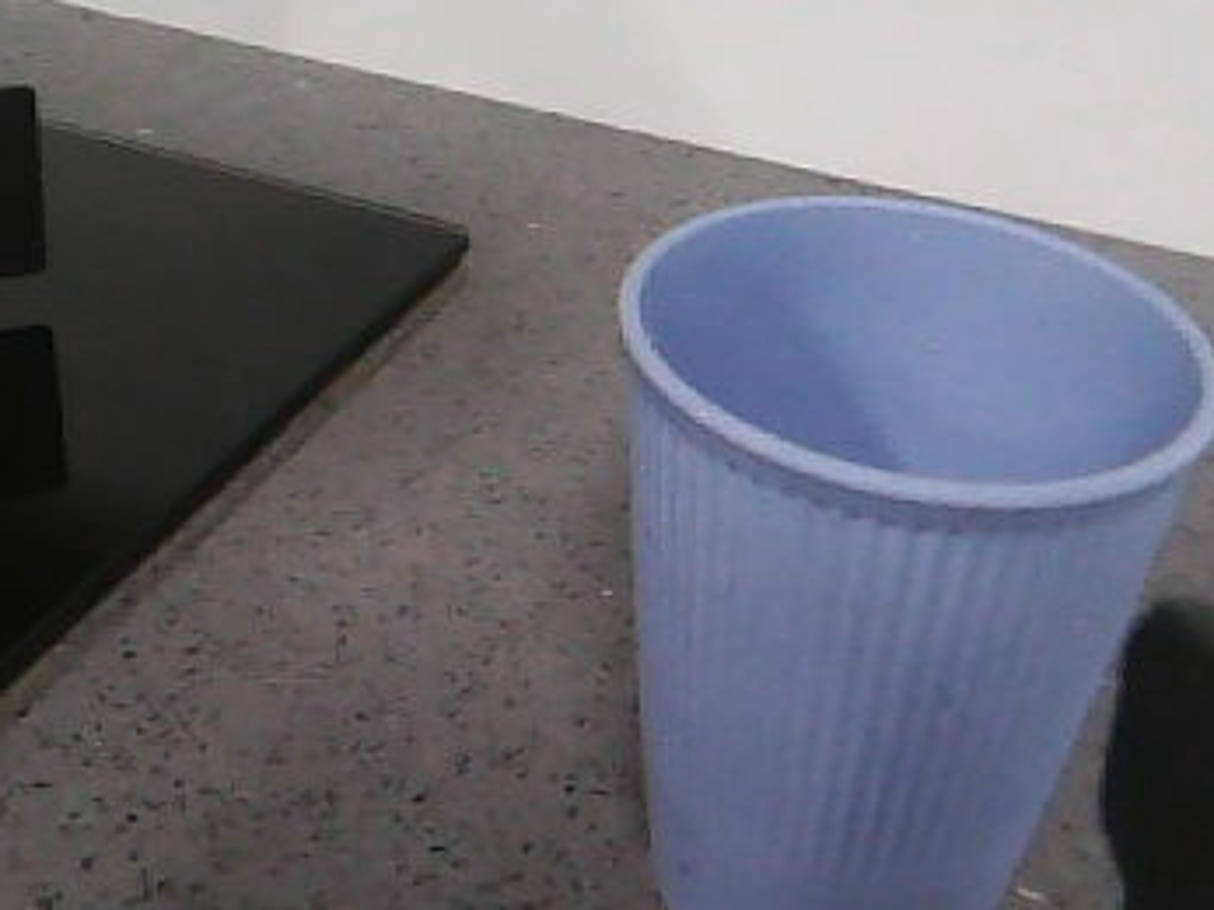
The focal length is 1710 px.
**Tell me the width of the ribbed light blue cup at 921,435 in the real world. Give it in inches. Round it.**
Around 3 in

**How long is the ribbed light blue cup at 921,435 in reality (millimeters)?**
Around 121 mm

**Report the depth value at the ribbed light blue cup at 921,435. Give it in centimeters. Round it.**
Around 29 cm

